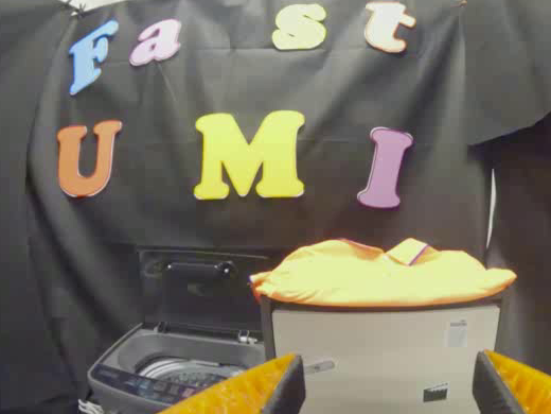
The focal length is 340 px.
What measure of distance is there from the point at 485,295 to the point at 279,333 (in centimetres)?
31.0

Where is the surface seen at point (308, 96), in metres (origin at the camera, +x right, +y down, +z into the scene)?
(0.089, -0.419, 1.080)

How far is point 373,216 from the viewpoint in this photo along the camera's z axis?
1.062 metres

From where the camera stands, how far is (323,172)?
107.7cm

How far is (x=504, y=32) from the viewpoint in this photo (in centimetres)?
70.9

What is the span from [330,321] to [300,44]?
1046mm

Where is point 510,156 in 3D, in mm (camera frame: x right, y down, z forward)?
(661, -181, 806)

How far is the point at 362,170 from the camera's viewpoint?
1.062 meters

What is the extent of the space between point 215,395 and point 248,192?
3.307 ft

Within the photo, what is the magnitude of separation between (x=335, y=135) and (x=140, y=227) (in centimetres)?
76.8

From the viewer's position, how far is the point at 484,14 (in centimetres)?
80.2

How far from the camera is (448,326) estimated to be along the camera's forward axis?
1.362ft

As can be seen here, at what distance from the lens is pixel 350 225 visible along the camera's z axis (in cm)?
107.2

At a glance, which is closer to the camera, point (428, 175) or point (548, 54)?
point (548, 54)

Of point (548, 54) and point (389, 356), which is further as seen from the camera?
point (548, 54)

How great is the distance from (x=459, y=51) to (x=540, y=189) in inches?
27.12

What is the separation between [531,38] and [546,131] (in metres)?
0.297

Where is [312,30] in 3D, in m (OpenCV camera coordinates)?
(0.074, -0.724, 1.076)

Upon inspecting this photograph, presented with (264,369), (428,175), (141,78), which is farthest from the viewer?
(141,78)

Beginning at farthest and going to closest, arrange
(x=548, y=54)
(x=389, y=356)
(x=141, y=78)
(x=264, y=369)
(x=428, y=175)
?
(x=141, y=78)
(x=428, y=175)
(x=548, y=54)
(x=389, y=356)
(x=264, y=369)

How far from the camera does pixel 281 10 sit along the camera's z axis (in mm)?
1089

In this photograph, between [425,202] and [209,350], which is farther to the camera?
[425,202]

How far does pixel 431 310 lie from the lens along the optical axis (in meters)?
0.420
